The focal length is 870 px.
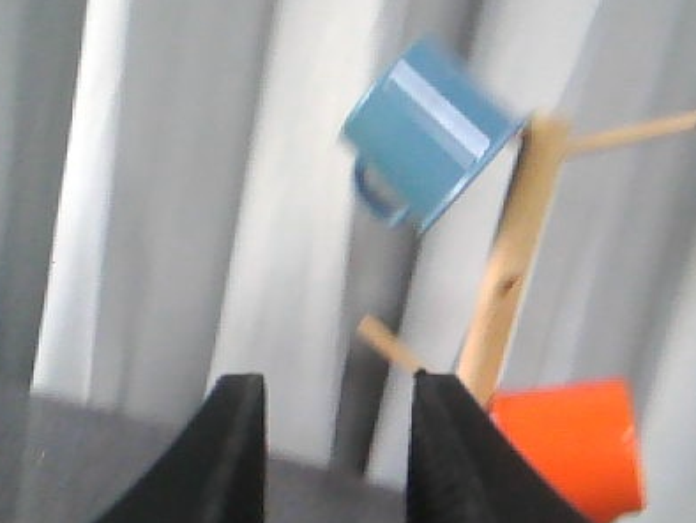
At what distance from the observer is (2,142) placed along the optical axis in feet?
2.105

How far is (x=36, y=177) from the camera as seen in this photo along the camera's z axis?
0.657 metres

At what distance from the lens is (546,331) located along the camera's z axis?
0.612 metres

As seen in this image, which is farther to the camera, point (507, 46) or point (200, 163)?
point (200, 163)

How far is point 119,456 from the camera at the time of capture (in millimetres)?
613

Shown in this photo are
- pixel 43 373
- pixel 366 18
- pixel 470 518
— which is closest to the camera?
pixel 470 518

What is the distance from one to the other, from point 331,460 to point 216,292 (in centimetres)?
15.5

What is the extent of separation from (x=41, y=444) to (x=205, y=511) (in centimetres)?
56.7

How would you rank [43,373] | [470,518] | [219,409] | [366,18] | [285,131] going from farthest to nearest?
[43,373] → [285,131] → [366,18] → [219,409] → [470,518]

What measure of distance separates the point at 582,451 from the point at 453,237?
20.0 centimetres

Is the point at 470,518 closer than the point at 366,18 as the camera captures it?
Yes

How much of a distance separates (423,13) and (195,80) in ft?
0.545

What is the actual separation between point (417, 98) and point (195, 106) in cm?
24.2

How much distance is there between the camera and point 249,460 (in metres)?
0.101

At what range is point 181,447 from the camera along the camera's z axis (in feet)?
0.312

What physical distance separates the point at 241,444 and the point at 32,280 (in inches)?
24.76

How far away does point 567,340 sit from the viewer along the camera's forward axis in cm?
61.5

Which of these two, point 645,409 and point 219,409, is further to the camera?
point 645,409

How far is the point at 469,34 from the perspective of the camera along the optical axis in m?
0.589

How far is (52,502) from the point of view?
549mm

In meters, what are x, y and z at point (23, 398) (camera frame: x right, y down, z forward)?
(-0.243, 0.102, 0.656)

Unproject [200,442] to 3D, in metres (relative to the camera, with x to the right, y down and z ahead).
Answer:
(-0.016, 0.020, 0.096)

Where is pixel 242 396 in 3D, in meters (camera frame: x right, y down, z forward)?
(-0.013, 0.017, 0.109)
